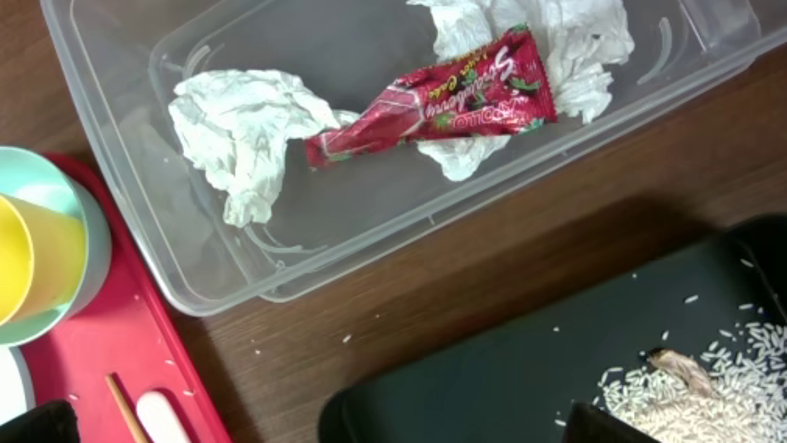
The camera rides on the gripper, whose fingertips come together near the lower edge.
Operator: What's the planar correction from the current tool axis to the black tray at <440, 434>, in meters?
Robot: Aligning the claw with the black tray at <440, 434> in the tool frame takes 0.070 meters right and 0.158 meters down.
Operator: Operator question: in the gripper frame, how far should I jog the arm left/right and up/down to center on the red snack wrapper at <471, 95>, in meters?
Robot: It's 0.080 meters right and 0.029 meters up in the gripper's frame.
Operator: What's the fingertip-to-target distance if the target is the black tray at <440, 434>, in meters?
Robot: My estimate: 0.231 meters.
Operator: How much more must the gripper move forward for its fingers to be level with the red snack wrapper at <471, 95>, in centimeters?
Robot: Around 20.8 centimeters to go.
